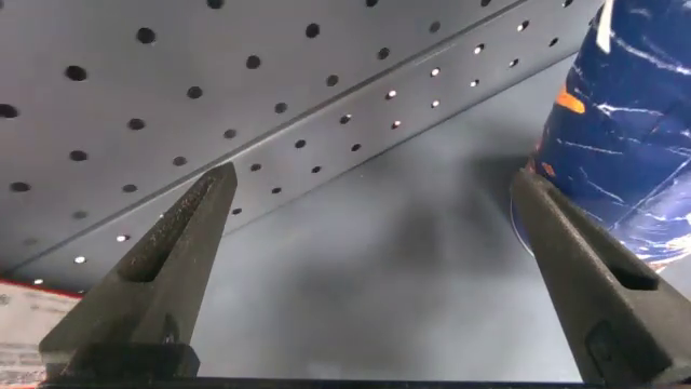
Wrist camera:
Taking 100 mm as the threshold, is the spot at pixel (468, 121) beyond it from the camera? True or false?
True.
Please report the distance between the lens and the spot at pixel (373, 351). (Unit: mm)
Around 154 mm.
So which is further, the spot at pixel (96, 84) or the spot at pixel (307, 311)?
The spot at pixel (307, 311).
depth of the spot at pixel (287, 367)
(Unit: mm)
Around 158 mm.
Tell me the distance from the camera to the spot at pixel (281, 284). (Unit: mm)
Around 177 mm.
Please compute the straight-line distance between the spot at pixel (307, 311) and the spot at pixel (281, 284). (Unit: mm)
Around 20 mm.
